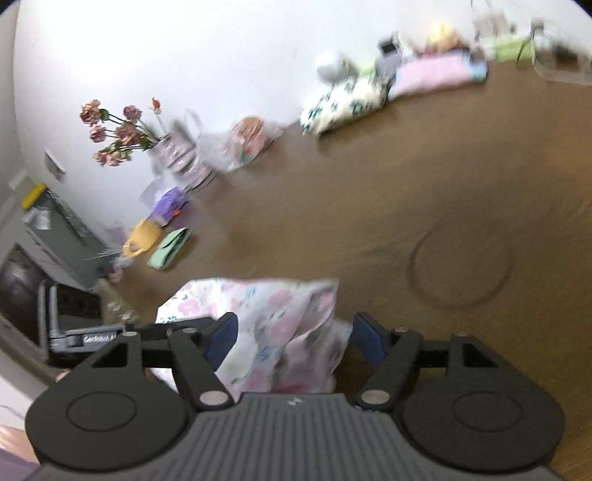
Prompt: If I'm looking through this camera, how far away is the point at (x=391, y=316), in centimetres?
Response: I'd say 15.6 centimetres.

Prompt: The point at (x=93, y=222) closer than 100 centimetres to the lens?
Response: No

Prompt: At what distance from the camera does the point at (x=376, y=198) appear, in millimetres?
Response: 228 millimetres from the camera.

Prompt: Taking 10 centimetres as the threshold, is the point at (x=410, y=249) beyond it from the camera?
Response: Yes

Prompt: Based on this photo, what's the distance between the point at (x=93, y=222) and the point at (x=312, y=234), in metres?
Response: Somewhere around 2.951 metres.

